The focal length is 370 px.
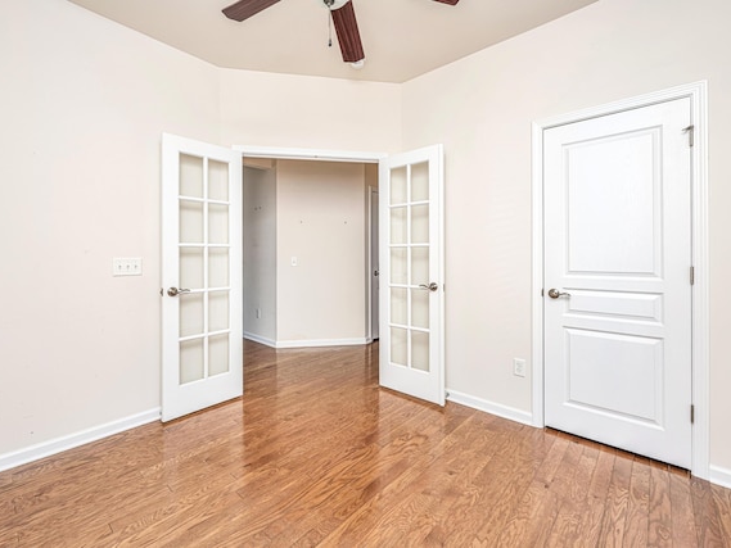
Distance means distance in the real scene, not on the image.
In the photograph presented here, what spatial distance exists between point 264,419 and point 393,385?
1130 millimetres

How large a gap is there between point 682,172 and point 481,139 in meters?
1.23

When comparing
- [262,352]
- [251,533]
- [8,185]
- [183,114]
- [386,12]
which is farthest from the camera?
[262,352]

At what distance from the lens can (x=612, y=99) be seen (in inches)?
88.2

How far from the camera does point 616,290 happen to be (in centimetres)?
227

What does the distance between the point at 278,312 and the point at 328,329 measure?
0.67m

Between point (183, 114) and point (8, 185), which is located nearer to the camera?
point (8, 185)

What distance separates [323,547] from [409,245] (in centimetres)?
217

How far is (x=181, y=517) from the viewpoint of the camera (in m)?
1.61

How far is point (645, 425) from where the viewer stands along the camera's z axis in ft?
7.10

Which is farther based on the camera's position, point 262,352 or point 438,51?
point 262,352

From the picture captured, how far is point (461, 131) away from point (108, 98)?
2.49 meters

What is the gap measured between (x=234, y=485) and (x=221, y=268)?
5.39ft

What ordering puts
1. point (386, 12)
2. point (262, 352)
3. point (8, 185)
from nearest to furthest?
point (8, 185) → point (386, 12) → point (262, 352)

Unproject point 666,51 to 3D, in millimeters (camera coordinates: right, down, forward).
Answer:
(1620, -1201, 2064)

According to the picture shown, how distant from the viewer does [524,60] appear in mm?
2591

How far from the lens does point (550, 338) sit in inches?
99.1

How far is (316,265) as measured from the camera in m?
4.69

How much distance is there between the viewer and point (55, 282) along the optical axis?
2132 millimetres

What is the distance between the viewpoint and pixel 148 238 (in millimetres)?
2552

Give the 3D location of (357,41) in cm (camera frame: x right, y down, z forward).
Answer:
(-5, -142, 226)

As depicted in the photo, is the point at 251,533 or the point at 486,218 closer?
the point at 251,533

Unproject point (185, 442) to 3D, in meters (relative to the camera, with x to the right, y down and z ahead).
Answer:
(-1.13, 1.05, 2.27)
